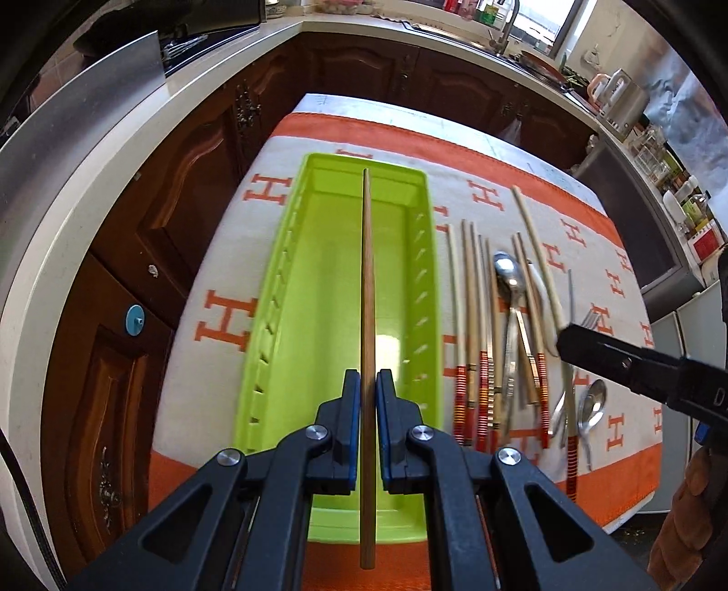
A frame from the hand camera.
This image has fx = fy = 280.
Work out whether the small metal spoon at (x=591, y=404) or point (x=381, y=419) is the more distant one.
the small metal spoon at (x=591, y=404)
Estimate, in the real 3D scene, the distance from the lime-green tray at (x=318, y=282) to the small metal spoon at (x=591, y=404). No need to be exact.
approx. 33 centimeters
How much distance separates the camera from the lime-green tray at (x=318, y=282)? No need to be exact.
approx. 23 centimeters
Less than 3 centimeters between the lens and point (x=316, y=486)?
no
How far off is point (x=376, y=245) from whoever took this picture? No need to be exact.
approx. 26 centimeters
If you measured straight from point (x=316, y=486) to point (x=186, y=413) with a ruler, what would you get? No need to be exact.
approx. 16 centimeters
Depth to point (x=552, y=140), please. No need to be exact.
approx. 74 centimeters
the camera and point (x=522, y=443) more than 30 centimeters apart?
no
